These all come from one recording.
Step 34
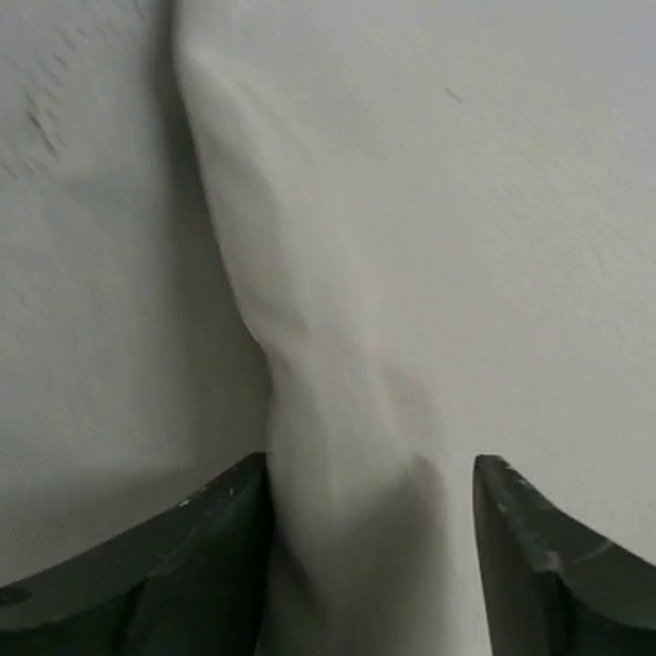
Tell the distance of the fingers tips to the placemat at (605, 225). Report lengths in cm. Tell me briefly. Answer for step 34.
Around 11.1 centimetres to the placemat at (605, 225).
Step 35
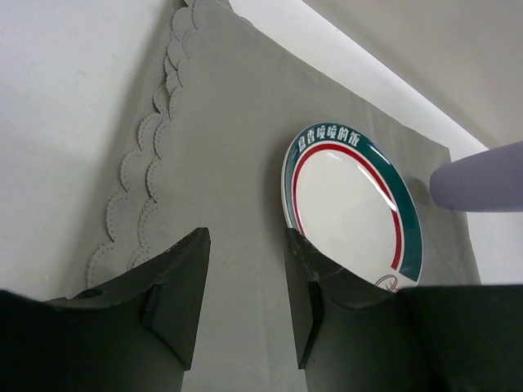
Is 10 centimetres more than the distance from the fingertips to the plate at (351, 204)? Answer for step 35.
No
